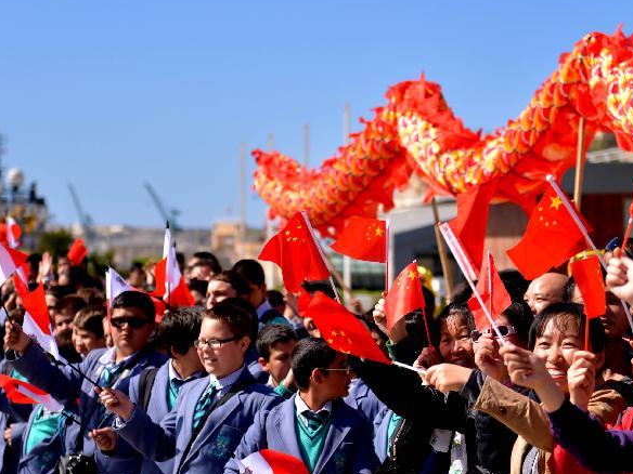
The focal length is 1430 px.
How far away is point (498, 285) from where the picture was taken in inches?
210

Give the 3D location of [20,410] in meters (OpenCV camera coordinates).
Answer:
(-1.65, 0.97, 8.00)

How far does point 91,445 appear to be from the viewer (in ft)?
23.7

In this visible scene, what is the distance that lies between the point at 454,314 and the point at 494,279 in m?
0.49

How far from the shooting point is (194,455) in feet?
20.4

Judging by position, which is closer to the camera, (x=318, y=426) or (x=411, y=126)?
(x=318, y=426)

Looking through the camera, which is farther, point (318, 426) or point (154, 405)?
point (154, 405)

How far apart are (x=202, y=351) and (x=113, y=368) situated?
120 cm

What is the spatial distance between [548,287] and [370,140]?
14.1ft

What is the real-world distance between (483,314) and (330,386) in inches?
34.4

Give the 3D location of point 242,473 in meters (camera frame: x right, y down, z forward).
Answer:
(-0.29, 0.93, 5.66)

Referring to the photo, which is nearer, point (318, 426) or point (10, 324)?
point (318, 426)

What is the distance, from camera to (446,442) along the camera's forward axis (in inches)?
206

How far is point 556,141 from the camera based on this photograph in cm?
841

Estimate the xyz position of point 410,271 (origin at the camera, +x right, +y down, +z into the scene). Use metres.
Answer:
(0.36, 0.13, 5.54)

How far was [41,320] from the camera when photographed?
699 cm

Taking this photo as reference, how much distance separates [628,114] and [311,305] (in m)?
2.87

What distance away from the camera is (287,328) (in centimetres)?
689

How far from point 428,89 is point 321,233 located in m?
2.05

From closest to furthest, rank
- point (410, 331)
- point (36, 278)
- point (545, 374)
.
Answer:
point (545, 374), point (410, 331), point (36, 278)

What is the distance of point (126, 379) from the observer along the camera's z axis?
279 inches

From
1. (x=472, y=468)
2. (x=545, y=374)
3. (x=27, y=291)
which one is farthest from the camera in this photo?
(x=27, y=291)

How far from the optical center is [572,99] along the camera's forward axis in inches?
315
